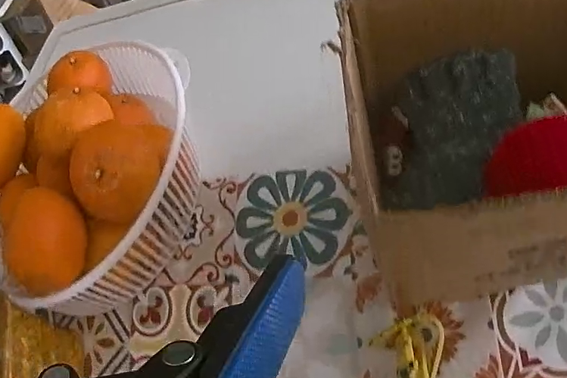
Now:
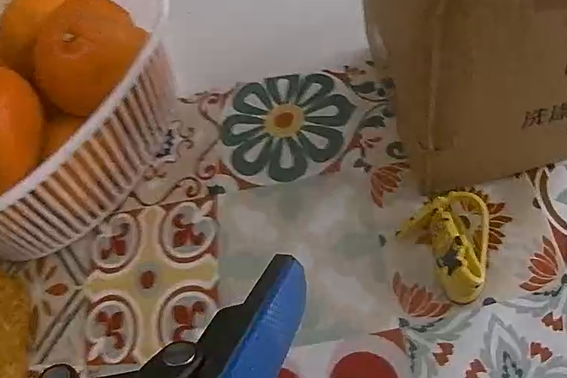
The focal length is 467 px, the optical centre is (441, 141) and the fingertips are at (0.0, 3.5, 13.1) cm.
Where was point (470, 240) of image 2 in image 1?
[425, 357]
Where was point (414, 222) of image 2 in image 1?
[382, 338]
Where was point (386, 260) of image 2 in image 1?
[360, 359]
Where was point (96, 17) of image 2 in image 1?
[119, 156]
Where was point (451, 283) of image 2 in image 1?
out of view
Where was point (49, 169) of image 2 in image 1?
[94, 278]
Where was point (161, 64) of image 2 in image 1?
[186, 152]
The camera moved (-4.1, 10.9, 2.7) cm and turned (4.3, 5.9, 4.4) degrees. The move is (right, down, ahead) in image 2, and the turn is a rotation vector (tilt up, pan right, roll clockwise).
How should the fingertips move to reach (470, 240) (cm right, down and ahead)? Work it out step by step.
Match in image 1: (425, 357)
Lens distortion: too large to triangulate
Estimated depth ≈ 24.9 cm
Right of the camera = (x - centre x) * depth / focal length = (470 - 441) * 24.9 / 467 = 1.5 cm
Down from the camera = (y - centre y) * depth / focal length = (240 - 141) * 24.9 / 467 = 5.3 cm
Offset = (right, down, depth) - fingertips = (1.5, 5.3, 24.9) - (0.0, 3.5, 13.1) = (1.5, 1.8, 11.8) cm
Between the fingers? no
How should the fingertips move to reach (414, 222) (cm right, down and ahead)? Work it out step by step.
Match in image 1: (382, 338)
Lens distortion: too large to triangulate
Estimated depth ≈ 23.8 cm
Right of the camera = (x - centre x) * depth / focal length = (414 - 441) * 23.8 / 467 = -1.4 cm
Down from the camera = (y - centre y) * depth / focal length = (222 - 141) * 23.8 / 467 = 4.1 cm
Offset = (right, down, depth) - fingertips = (-1.4, 4.1, 23.8) - (0.0, 3.5, 13.1) = (-1.4, 0.6, 10.7) cm
Between the fingers? no
